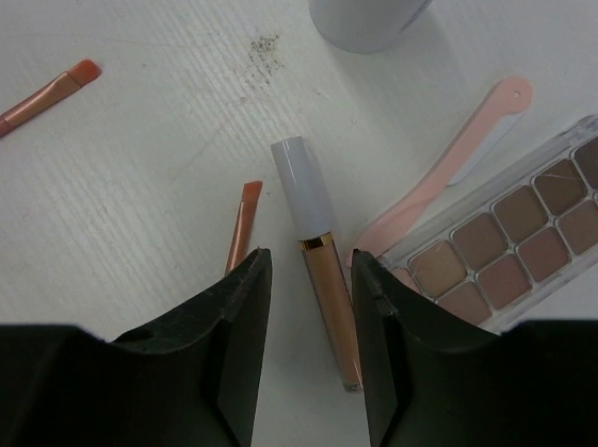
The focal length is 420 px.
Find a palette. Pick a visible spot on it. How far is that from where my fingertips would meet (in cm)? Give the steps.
Where the fingertips would meet: at (309, 258), depth ≈ 14.9 cm
Palette: at (577, 198), depth ≈ 17.8 cm
Ahead = object depth − fingertip depth = 17.8 − 14.9 = 2.9 cm
Right of the fingertips ≈ 11.4 cm
Down from the fingertips ≈ -2.1 cm
Distance = √(ahead² + right² + down²) = √(2.9² + 11.4² + (-2.1)²) = 11.9 cm
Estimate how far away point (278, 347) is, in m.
0.174
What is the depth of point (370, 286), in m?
0.104
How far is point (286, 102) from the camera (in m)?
0.169
